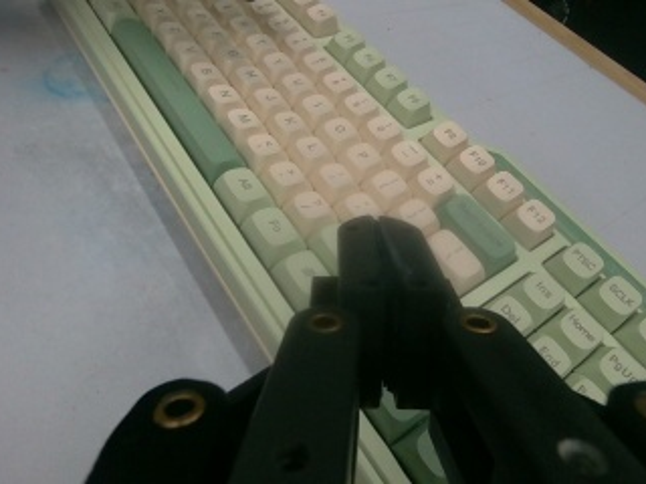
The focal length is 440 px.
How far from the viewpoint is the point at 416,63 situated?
0.32 meters

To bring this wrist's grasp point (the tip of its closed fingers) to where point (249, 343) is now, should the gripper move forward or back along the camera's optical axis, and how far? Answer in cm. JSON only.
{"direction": "forward", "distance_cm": 5.7}

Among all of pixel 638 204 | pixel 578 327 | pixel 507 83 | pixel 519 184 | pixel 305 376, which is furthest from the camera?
pixel 507 83

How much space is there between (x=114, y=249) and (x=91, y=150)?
5.9 cm

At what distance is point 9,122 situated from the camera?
211 mm

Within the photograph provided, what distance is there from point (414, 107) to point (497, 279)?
0.10 meters

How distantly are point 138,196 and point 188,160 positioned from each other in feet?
0.10

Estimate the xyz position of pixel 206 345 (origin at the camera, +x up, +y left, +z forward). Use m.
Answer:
(-0.039, 0.043, 0.165)

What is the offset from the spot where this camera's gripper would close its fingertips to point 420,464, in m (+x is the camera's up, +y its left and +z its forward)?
(-0.054, -0.013, 0.005)

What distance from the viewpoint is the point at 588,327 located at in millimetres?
160

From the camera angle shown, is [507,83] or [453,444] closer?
[453,444]

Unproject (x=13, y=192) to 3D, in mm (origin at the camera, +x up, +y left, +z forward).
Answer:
(21, 130, 189)

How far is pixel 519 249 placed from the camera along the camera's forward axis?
18.8cm

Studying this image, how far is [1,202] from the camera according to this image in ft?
0.61

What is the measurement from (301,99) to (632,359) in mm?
182

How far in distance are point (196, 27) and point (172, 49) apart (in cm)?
2.5

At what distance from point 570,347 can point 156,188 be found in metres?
0.18

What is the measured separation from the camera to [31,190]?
191mm

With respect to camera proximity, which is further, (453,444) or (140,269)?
(140,269)

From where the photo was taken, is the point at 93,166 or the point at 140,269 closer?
the point at 140,269

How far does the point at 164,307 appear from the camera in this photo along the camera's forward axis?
171mm

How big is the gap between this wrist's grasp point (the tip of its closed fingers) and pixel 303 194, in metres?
0.07

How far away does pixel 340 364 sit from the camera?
64 millimetres

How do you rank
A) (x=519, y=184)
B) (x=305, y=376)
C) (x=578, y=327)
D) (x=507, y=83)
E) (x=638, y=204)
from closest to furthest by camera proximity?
(x=305, y=376)
(x=578, y=327)
(x=519, y=184)
(x=638, y=204)
(x=507, y=83)

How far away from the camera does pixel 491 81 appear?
13.03 inches

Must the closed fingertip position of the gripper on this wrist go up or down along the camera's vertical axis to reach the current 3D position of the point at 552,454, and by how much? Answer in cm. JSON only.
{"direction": "down", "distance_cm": 1.7}

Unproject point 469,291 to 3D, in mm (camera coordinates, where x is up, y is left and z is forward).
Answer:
(-20, -58, 172)
